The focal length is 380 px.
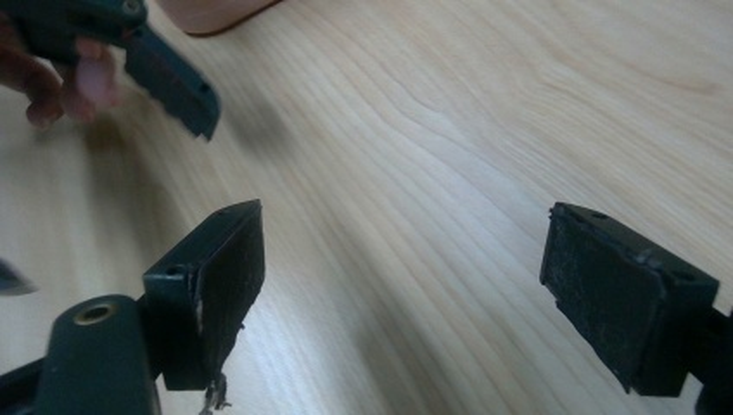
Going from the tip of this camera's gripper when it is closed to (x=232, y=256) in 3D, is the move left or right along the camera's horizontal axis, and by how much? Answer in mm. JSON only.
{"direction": "left", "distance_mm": 36}

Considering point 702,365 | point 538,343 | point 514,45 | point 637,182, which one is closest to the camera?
point 702,365

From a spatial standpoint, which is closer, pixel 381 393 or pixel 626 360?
pixel 626 360

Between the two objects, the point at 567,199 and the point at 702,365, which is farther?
the point at 567,199

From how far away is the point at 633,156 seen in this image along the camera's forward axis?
15.0 centimetres

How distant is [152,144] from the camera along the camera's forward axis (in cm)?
19.7

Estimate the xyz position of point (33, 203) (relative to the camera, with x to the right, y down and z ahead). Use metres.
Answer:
(-0.169, -0.002, 0.189)

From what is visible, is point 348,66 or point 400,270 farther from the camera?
point 348,66

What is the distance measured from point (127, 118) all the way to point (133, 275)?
0.322 ft

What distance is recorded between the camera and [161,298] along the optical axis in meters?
0.062

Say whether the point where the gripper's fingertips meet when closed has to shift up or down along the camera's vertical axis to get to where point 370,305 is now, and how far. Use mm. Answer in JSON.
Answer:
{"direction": "down", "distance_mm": 30}

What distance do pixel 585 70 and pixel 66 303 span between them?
9.99 inches

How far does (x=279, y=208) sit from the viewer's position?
6.55 inches

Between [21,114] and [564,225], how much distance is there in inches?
11.62

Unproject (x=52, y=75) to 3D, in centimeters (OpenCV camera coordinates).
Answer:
(-15.1, -6.3, 17.9)

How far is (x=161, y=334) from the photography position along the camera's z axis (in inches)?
2.52

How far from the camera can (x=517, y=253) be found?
140 millimetres

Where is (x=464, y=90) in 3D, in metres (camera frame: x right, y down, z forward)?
(0.047, -0.056, 0.180)

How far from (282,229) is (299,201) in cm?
1.5

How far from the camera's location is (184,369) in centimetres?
6.6

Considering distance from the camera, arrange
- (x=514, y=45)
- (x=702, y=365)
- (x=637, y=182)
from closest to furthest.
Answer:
(x=702, y=365) < (x=637, y=182) < (x=514, y=45)

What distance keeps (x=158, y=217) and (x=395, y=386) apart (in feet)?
0.426

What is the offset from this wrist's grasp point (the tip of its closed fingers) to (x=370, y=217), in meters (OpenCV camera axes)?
(-0.007, -0.002, 0.045)

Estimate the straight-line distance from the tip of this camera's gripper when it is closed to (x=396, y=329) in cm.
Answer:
4.3

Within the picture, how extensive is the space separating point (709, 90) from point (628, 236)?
0.446 ft

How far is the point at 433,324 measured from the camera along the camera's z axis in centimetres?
13.3

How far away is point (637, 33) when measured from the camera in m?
0.179
